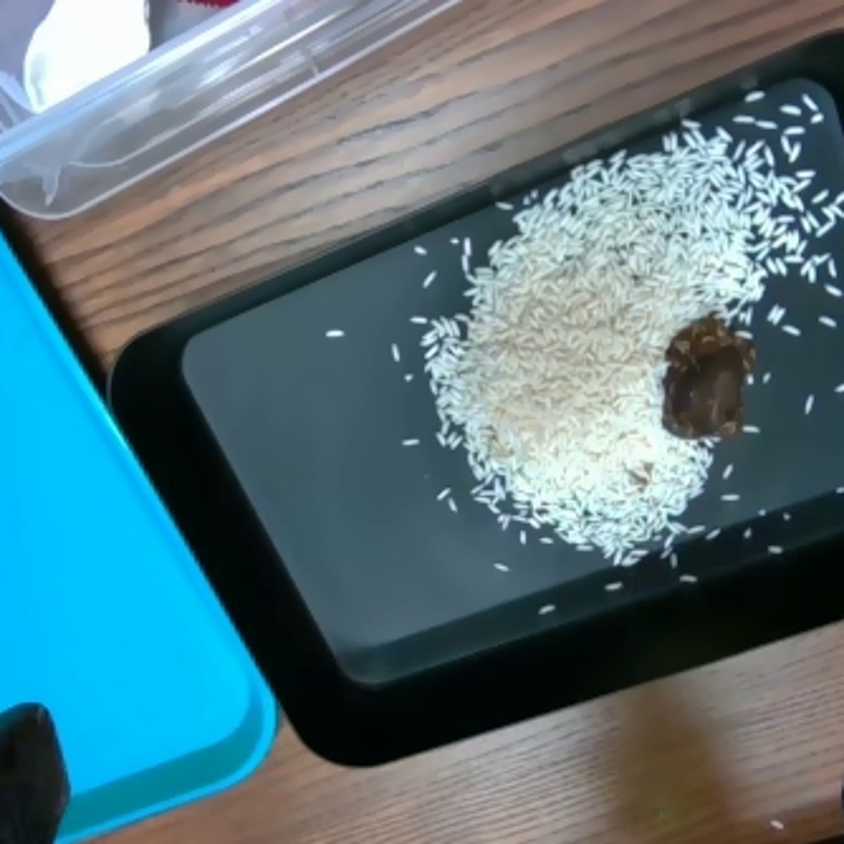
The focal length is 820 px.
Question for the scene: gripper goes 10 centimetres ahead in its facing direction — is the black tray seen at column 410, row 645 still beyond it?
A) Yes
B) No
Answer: A)
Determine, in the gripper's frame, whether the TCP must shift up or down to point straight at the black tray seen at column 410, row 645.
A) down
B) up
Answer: A)
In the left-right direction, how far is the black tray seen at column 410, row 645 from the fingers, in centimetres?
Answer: left 1.8 centimetres
